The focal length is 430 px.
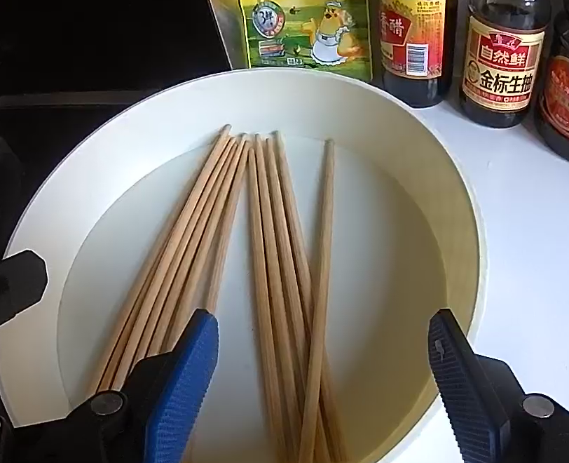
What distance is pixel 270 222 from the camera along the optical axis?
0.281m

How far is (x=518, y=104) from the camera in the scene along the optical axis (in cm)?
30.2

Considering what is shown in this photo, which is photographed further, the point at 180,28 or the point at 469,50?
the point at 180,28

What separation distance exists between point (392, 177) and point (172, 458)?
243 millimetres

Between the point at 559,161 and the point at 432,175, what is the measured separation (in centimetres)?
15.1

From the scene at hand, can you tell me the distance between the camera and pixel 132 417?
76 mm

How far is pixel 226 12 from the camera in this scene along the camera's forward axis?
0.356 m

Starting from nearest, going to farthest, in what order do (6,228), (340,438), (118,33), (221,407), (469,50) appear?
(340,438) < (221,407) < (469,50) < (6,228) < (118,33)

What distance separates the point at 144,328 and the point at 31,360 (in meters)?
0.080

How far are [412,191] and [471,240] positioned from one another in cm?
8.3

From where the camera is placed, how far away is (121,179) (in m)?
0.324

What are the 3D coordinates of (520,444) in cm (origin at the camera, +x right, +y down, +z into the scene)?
(4.2, 4.0, 6.3)

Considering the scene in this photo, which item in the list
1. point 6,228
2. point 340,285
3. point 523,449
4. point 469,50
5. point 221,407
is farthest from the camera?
point 6,228

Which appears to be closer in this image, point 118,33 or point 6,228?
point 6,228

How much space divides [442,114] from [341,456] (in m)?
0.287

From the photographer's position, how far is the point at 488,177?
11.91 inches

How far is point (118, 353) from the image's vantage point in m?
0.246

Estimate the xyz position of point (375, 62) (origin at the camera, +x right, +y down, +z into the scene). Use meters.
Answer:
(0.084, -0.160, 0.380)

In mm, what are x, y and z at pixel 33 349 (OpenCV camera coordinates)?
(-164, 76, 239)

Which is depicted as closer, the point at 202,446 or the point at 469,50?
the point at 202,446

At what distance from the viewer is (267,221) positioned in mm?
282

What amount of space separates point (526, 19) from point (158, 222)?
0.306 metres

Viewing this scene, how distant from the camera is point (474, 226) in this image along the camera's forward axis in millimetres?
191
